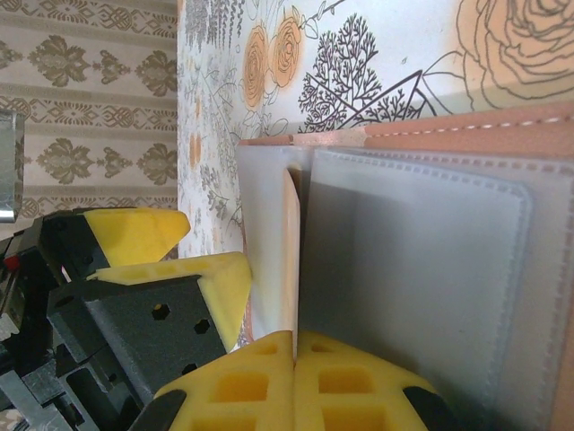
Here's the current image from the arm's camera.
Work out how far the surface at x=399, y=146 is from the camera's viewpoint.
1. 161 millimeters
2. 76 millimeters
2. 76 millimeters
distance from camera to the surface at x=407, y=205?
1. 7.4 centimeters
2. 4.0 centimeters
1. 7.4 centimeters
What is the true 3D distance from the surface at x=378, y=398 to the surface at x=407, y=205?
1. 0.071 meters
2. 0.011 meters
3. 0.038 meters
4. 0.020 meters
3. 0.038 meters
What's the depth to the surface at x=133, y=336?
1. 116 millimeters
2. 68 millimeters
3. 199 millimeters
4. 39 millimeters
1. 116 millimeters
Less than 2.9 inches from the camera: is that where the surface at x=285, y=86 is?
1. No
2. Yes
1. No
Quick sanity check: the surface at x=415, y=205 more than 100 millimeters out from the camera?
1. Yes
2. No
2. No
